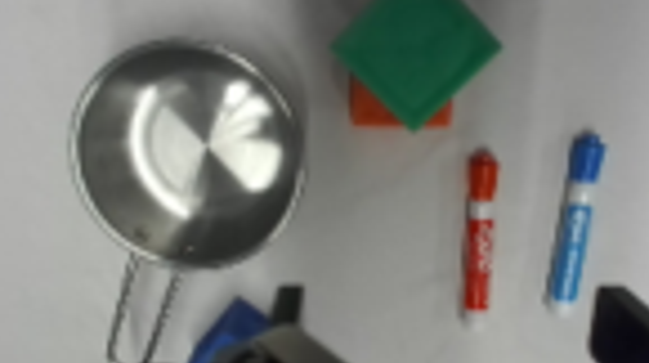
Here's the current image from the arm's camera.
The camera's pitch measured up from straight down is 12 deg.
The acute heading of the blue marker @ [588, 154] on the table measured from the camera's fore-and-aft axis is 0 deg.
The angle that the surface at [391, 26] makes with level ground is 12 deg.
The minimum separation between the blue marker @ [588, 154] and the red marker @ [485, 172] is 0.041 m.
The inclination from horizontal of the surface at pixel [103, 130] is 69 deg.
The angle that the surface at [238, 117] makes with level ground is 2 deg.
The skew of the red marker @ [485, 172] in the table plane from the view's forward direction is 6 deg.
